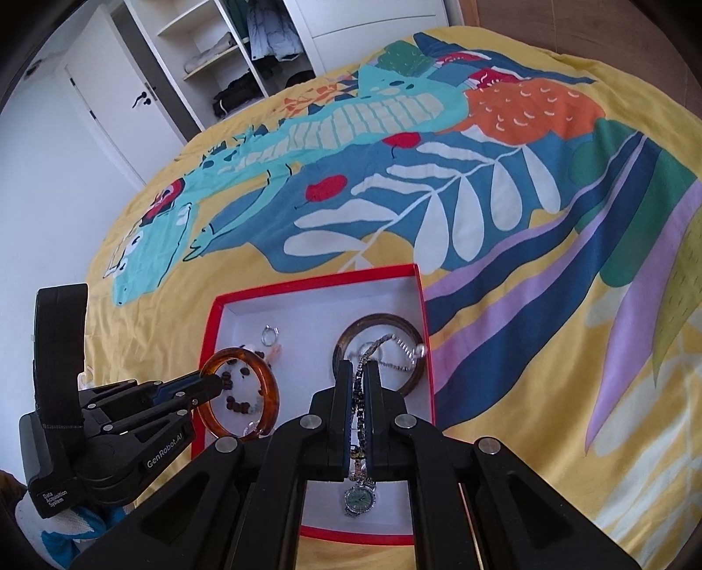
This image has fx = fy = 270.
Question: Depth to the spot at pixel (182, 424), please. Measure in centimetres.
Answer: 11.8 centimetres

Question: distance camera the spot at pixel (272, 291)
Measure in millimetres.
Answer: 247 millimetres

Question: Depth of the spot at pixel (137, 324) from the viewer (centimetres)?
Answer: 35.2 centimetres

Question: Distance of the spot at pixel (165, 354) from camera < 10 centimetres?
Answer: no

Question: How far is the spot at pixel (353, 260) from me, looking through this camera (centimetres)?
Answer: 27.3 centimetres

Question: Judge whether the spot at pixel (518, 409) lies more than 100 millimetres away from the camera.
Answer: yes

